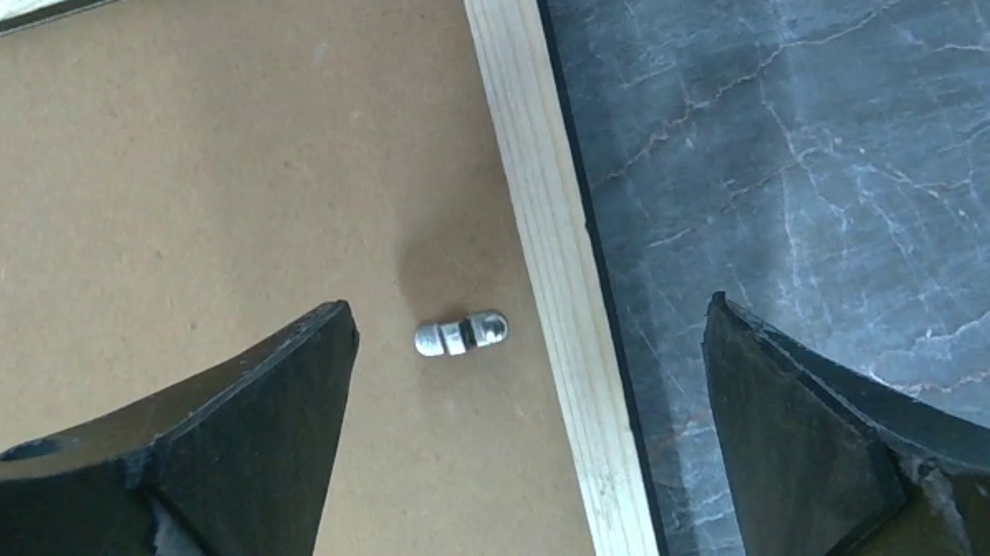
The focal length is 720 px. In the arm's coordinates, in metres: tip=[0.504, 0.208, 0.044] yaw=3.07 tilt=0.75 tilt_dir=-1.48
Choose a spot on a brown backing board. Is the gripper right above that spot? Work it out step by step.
Brown backing board: at (189, 162)
Where the gripper would land: (538, 297)
Error right in the image ≈ -0.094 m
Error up in the image ≈ 0.030 m
Image right, in the arm's axes = (cos(yaw), sin(yaw)) = (cos(3.07), sin(3.07)) = (-0.997, 0.072)
Image up, in the arm's axes = (-sin(yaw), cos(yaw)) = (-0.072, -0.997)
Move = error right · image right + error up · image up = -0.094 · (-0.997, 0.072) + 0.030 · (-0.072, -0.997) = (0.092, -0.037) m
Goal = tip + move = (0.504, 0.208) + (0.092, -0.037) = (0.596, 0.171) m
Distance to move = √(0.092² + (-0.037)²) = 0.099 m
Lined up (within 0.02 m)? 0.099 ≥ 0.02, so no
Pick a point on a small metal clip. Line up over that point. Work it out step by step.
Small metal clip: at (447, 336)
Where the gripper would land: (538, 297)
Error right in the image ≈ -0.024 m
Error up in the image ≈ -0.013 m
Image right, in the arm's axes = (cos(yaw), sin(yaw)) = (cos(3.07), sin(3.07)) = (-0.997, 0.072)
Image up, in the arm's axes = (-sin(yaw), cos(yaw)) = (-0.072, -0.997)
Move = error right · image right + error up · image up = -0.024 · (-0.997, 0.072) + (-0.013) · (-0.072, -0.997) = (0.025, 0.011) m
Goal = tip + move = (0.504, 0.208) + (0.025, 0.011) = (0.529, 0.219) m
Distance to move = √(0.025² + 0.011²) = 0.027 m
Lined up before moving (within 0.02 m)? 0.027 ≥ 0.02, so no
